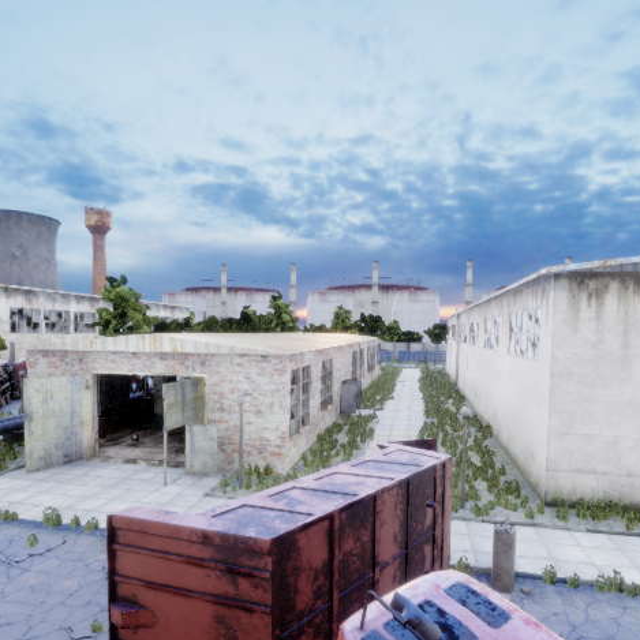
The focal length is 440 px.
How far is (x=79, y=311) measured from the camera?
52.6m

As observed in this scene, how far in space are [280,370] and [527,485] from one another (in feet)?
35.5

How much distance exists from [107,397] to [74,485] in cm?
964

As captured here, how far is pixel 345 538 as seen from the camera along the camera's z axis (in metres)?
6.92

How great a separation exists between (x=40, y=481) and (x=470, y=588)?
17.9 meters

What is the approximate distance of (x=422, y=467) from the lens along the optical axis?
8.85 metres

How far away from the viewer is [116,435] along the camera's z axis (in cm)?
2369

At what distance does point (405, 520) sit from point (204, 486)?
406 inches

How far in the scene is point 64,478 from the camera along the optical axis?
1706 centimetres

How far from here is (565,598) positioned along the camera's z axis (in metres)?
9.25

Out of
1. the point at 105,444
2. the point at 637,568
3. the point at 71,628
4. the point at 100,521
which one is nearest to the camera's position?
the point at 71,628

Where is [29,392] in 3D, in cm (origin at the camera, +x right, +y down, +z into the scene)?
(-1169, 300, 1753)

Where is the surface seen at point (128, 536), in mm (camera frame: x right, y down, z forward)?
(-2907, 3327, 6401)

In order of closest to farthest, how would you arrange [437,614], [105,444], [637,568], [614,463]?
[437,614] < [637,568] < [614,463] < [105,444]

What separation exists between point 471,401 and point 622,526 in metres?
21.7

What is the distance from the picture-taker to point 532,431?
53.6 ft

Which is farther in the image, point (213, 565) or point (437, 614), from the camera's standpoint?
point (213, 565)

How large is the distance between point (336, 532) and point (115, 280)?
32.3m

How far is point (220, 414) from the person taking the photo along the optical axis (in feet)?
60.3

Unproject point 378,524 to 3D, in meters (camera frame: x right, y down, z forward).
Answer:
(1.06, 3.72, 7.55)

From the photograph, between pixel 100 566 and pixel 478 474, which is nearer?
pixel 100 566

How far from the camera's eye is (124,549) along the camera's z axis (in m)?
6.38
